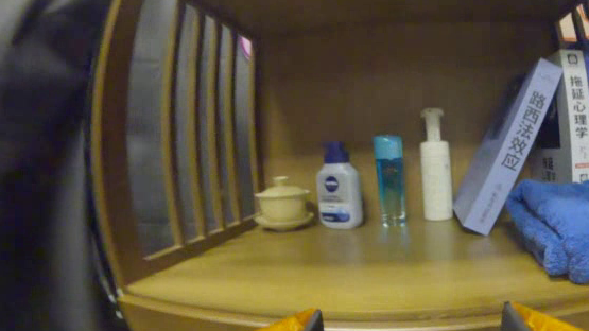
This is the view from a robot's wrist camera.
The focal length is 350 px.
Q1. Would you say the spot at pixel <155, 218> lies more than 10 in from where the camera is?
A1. Yes.

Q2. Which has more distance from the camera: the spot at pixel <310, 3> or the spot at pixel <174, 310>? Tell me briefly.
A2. It would be the spot at pixel <310, 3>.

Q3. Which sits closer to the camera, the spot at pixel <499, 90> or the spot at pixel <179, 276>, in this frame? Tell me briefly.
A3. The spot at pixel <179, 276> is closer to the camera.

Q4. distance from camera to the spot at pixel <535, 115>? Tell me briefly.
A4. About 12.5 in.

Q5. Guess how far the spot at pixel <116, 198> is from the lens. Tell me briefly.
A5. Depth: 11.5 in.

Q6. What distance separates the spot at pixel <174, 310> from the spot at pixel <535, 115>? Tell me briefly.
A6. roughly 16.9 in

